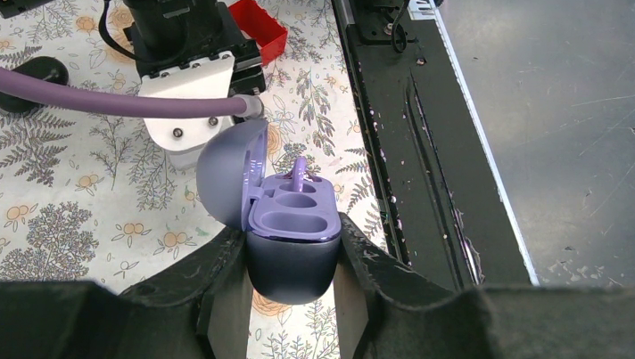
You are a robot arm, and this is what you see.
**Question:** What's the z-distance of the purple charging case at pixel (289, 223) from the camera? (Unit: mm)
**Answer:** Close to 110 millimetres.

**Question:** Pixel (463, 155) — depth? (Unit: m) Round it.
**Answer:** 0.42 metres or so.

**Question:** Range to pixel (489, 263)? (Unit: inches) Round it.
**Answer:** Approximately 15 inches.

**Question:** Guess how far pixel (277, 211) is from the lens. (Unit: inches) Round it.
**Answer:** Pixel (277, 211) sits about 4 inches away.

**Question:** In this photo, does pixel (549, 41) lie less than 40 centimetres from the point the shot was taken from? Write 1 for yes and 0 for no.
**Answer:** 0

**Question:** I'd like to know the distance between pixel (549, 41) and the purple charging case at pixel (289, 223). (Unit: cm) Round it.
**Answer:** Somewhere around 56 centimetres.

